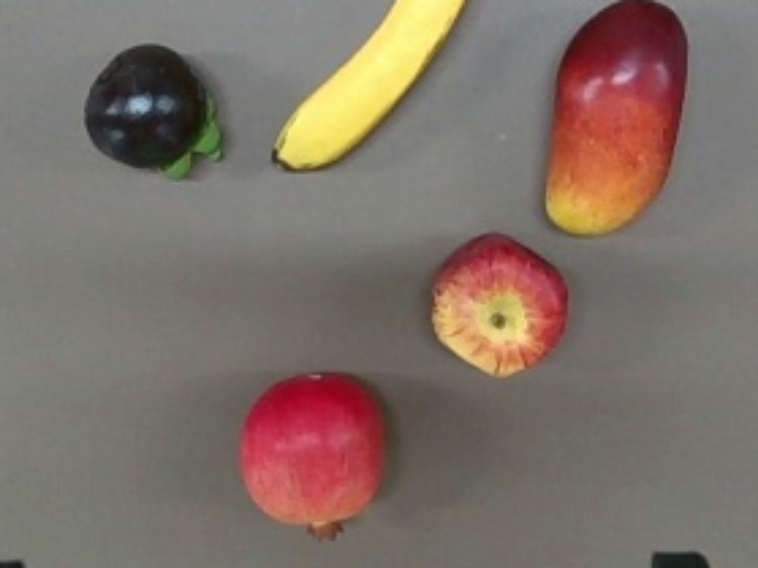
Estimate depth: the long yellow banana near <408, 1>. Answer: ~52.1 centimeters
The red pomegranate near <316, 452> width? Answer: ~7.4 centimeters
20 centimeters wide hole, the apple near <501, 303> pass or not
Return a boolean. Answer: true
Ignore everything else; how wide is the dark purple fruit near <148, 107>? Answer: ~6.3 centimeters
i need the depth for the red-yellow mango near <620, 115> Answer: ~50.4 centimeters
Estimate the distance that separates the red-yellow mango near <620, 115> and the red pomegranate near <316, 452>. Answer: ~22.6 centimeters
